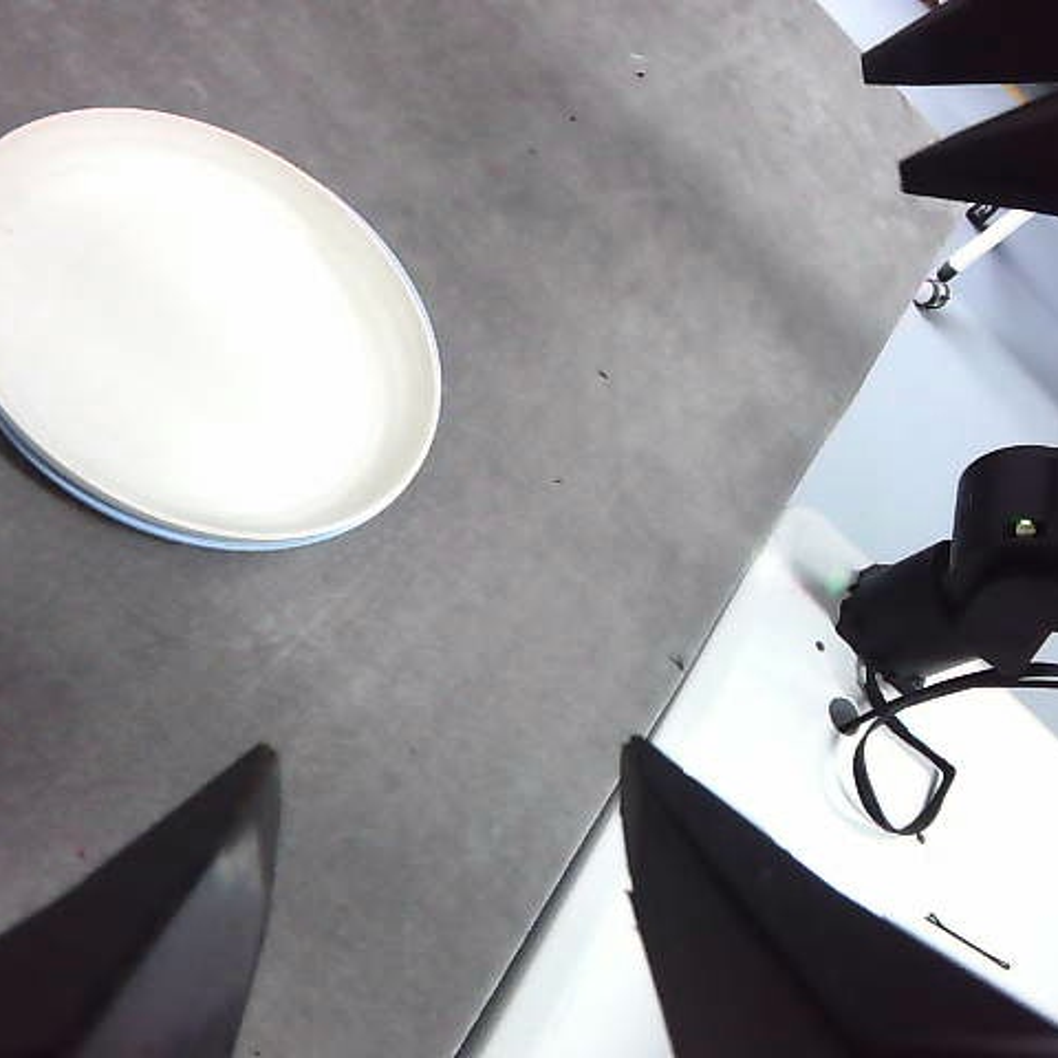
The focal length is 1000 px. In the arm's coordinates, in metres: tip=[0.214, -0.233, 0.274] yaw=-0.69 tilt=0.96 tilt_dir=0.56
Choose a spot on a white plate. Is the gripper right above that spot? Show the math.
White plate: at (195, 336)
Spot straight below the gripper: (142, 990)
Offset right in the picture ≈ -0.018 m (measured in the arm's xy plane; from this camera angle, the point appears right of the landing spot)
Offset up in the picture ≈ 0.250 m
Picture right, in the arm's axes = (cos(yaw), sin(yaw)) = (cos(-0.69), sin(-0.69)) = (0.771, -0.637)
Picture up, in the arm's axes = (-sin(yaw), cos(yaw)) = (0.637, 0.771)
Move = offset right · picture right + offset up · picture up = -0.018 · (0.771, -0.637) + 0.250 · (0.637, 0.771) = (0.145, 0.204) m
Goal = tip + move = (0.214, -0.233) + (0.145, 0.204) = (0.359, -0.029) m
Length of the move = √(0.145² + 0.204²) = 0.250 m
Lined up (within 0.02 m)? 0.250 ≥ 0.02, so no
